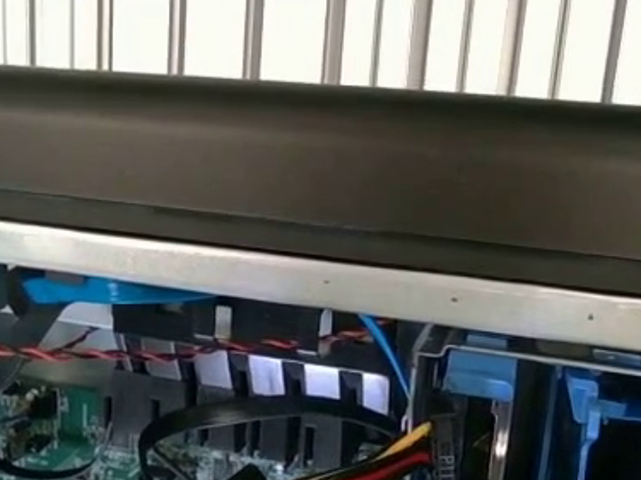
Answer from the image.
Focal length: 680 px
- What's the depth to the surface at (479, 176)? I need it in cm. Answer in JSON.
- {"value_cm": 13.7}
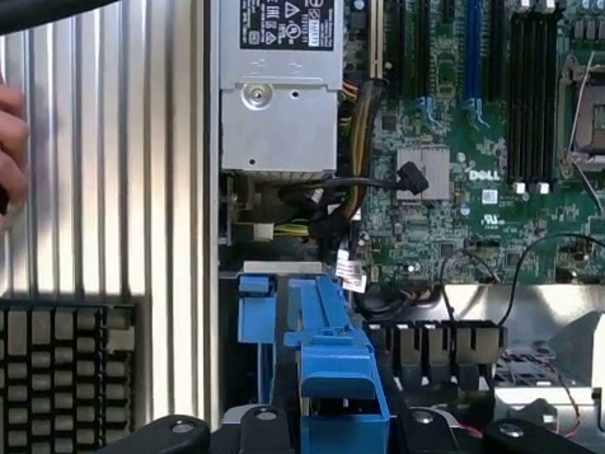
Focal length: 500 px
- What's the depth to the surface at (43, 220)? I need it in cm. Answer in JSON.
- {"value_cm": 43.5}
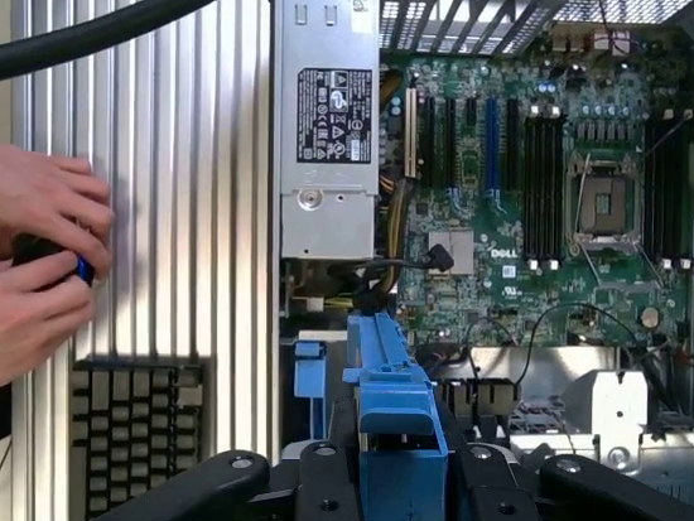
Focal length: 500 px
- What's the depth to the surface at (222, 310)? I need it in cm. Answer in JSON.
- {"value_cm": 50.3}
